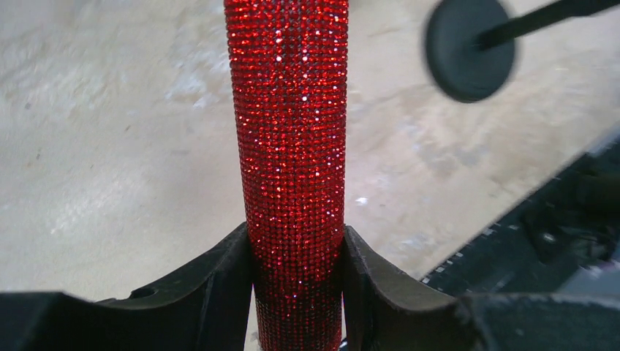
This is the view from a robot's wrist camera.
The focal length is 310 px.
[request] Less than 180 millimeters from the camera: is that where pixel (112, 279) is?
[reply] no
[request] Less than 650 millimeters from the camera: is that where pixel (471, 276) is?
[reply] yes
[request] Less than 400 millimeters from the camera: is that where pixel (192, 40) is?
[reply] yes
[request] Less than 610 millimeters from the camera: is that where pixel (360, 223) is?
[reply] yes
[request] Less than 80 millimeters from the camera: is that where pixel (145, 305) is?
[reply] yes
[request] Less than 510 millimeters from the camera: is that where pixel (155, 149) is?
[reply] yes
